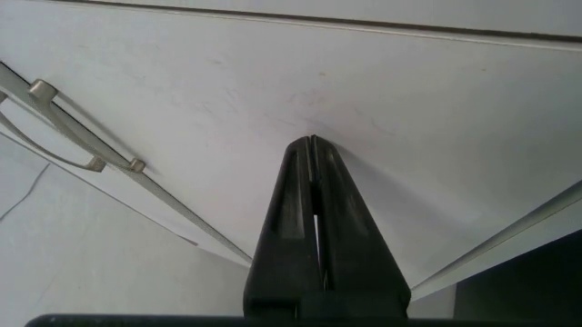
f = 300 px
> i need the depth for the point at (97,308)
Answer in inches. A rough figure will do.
31 inches
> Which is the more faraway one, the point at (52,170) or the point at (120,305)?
The point at (52,170)
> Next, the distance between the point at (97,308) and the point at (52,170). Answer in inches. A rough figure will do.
24 inches
